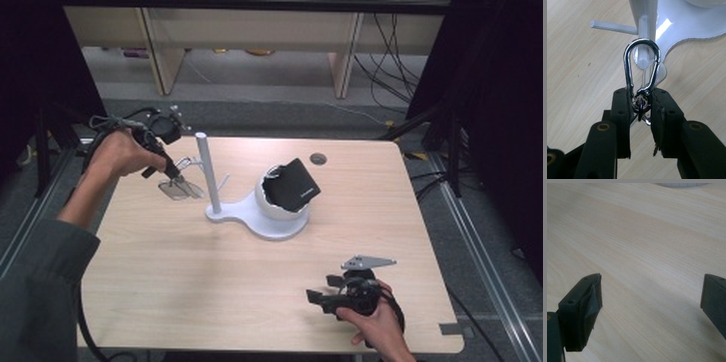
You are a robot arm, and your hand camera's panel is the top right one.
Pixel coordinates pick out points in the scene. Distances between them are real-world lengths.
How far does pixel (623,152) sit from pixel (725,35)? 307 millimetres
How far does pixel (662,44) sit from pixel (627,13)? 96 millimetres
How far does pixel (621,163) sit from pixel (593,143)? 288 millimetres
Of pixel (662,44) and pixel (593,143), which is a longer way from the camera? Pixel (662,44)
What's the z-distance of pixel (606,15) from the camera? 325 millimetres
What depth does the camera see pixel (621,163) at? 320 millimetres
